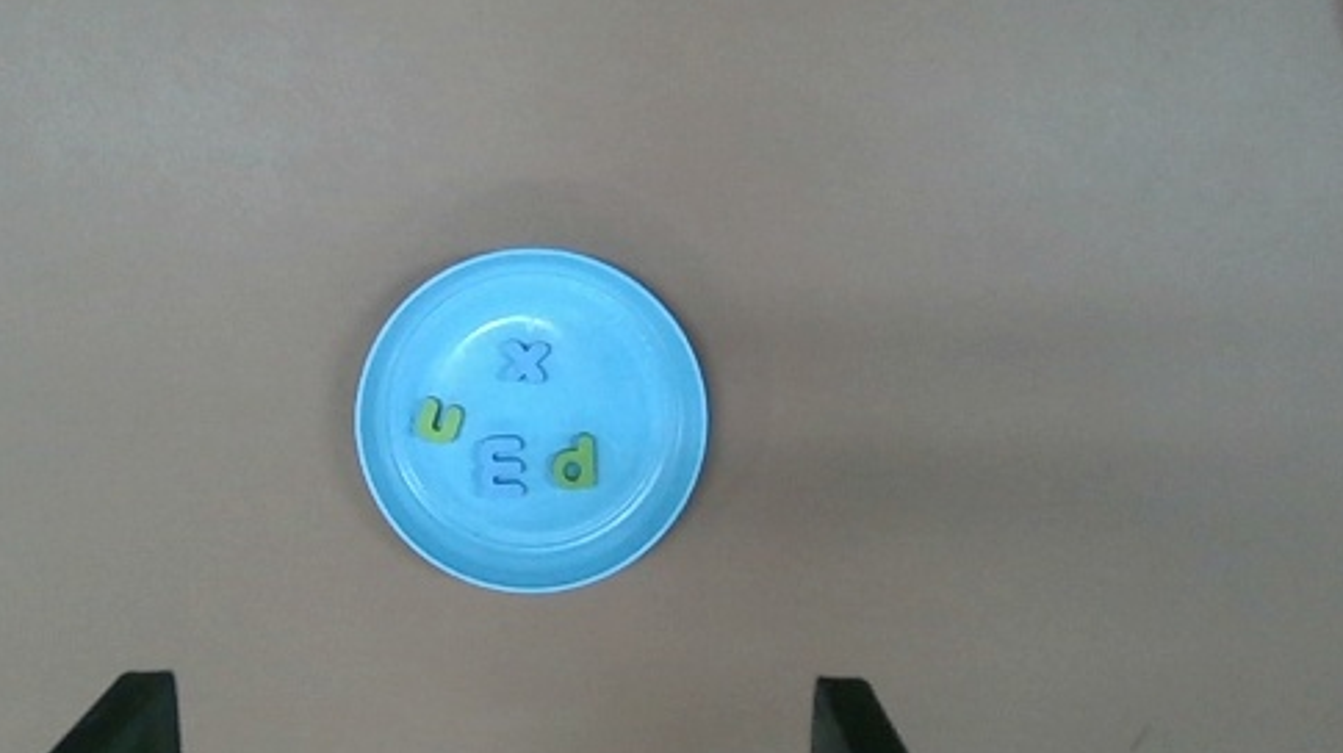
Edge to edge, how wide is the blue plate @ x=533, y=397? Tell me briefly.
=> It measures about 19.9 cm.
What distance is the blue plate @ x=533, y=397 from the camera at? Tell me briefly.
=> About 62.9 cm.
